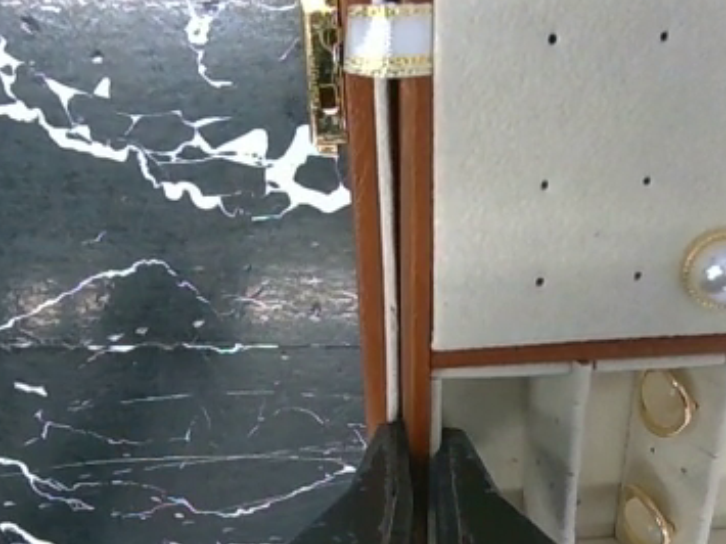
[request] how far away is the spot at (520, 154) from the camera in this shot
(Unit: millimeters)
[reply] 106 mm
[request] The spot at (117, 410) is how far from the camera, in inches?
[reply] 8.9 in
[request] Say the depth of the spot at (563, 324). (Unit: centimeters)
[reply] 11.5 cm
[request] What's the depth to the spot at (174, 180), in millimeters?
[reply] 195 mm
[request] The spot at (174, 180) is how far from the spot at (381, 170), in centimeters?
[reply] 8.8 cm
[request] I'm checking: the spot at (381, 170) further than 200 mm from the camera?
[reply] no
